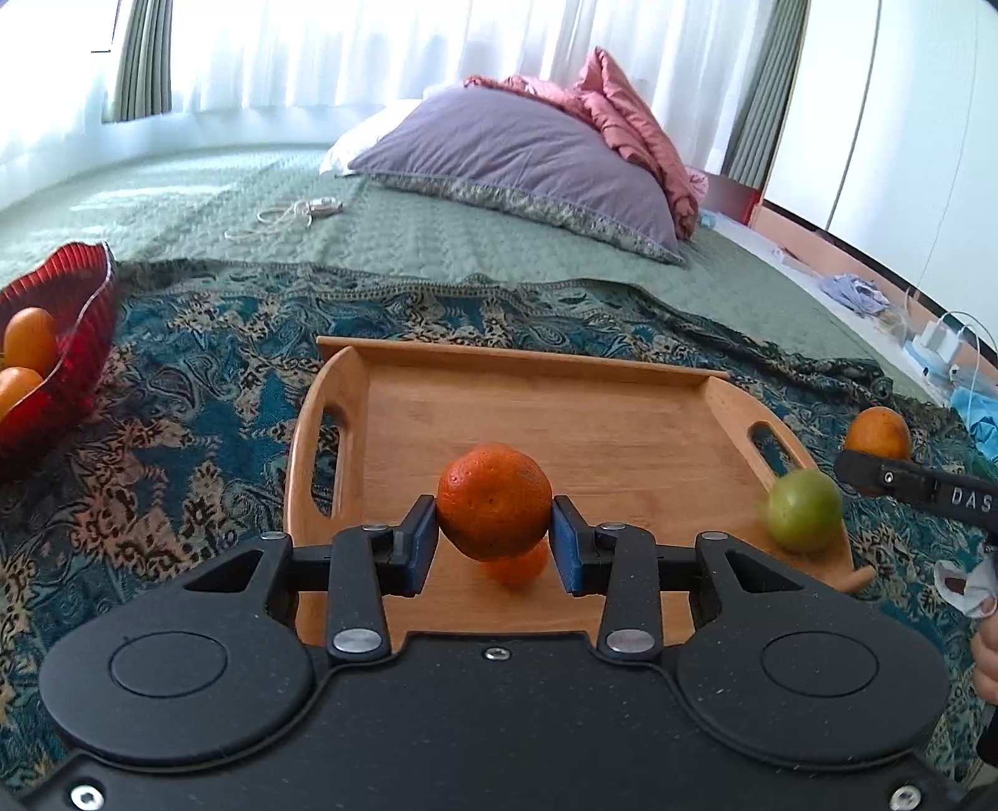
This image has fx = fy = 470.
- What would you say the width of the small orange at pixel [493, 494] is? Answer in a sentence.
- The span of the small orange at pixel [493, 494] from edge to edge is 36 millimeters.
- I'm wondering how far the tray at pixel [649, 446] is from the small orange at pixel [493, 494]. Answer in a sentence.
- A straight line from the small orange at pixel [493, 494] to the tray at pixel [649, 446] would be 228 millimeters long.
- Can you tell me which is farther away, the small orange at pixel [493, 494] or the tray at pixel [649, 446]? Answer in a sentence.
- Between the small orange at pixel [493, 494] and the tray at pixel [649, 446], the one lying at greater depth is the tray.
